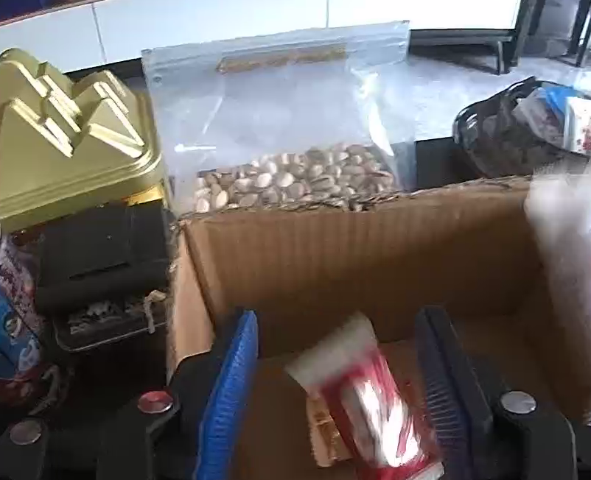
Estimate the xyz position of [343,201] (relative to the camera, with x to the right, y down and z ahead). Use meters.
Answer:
(0.023, -0.018, 0.212)

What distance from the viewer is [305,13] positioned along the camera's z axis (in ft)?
3.76

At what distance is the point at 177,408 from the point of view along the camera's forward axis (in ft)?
0.26

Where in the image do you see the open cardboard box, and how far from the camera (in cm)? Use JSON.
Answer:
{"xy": [342, 248], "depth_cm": 22.7}

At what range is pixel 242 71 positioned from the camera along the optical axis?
31.0cm

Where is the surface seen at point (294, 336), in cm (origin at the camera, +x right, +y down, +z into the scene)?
(-0.1, 6.2, 28.8)

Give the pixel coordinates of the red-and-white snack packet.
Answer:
(379, 417)

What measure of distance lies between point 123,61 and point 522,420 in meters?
1.30

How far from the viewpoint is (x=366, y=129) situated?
37.5 centimetres

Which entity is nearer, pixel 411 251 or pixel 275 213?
pixel 275 213

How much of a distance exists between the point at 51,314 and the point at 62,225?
0.07 metres

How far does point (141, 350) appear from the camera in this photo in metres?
0.29

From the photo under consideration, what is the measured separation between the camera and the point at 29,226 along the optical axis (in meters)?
0.30

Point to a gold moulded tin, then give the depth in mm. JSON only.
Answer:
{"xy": [47, 145], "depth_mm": 285}

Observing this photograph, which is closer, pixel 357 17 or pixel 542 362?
pixel 542 362

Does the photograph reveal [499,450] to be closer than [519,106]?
Yes

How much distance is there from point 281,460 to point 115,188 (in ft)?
0.72

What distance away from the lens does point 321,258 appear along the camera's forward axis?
232mm

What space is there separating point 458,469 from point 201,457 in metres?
0.05

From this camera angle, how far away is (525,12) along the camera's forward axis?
1.23 metres
